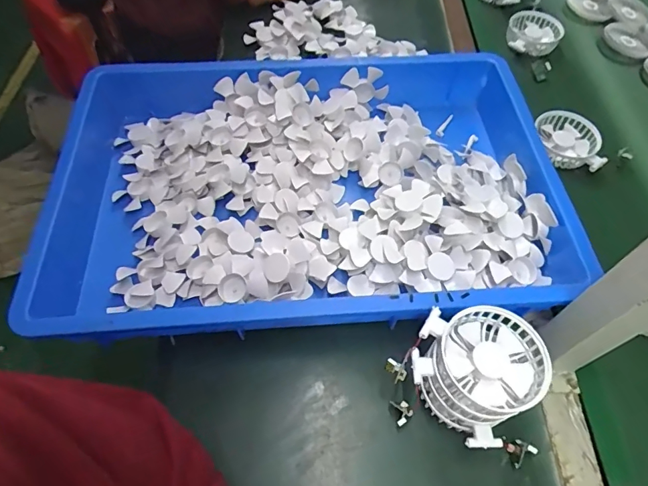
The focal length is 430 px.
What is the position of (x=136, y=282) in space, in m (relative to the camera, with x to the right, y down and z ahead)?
(-0.208, 0.044, 0.483)

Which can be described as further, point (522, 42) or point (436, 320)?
point (522, 42)

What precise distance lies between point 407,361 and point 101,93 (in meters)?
0.526

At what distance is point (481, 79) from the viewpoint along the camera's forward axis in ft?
2.012

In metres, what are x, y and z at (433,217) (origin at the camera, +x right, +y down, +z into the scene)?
(0.123, -0.029, 0.488)

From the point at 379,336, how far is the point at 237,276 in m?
0.167

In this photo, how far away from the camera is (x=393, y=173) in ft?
1.856

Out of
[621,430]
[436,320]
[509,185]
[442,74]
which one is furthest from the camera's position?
[442,74]

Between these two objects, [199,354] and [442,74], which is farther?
[442,74]

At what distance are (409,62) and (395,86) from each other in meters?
0.039

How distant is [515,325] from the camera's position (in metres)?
0.389

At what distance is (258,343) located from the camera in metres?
0.464

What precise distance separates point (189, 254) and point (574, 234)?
0.425 meters

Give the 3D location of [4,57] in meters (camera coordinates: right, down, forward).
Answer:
(-0.791, -0.460, 1.077)

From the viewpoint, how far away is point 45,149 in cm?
138.2

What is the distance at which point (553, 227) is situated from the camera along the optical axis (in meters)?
0.476

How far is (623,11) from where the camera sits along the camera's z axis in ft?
2.587

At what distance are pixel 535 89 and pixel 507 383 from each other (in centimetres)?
53.5

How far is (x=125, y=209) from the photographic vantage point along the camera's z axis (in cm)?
53.3

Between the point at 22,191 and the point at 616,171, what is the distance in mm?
1442

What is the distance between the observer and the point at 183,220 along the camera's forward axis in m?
0.517

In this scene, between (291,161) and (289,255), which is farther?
(291,161)

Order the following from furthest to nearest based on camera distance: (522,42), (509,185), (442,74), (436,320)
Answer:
(522,42) → (442,74) → (509,185) → (436,320)
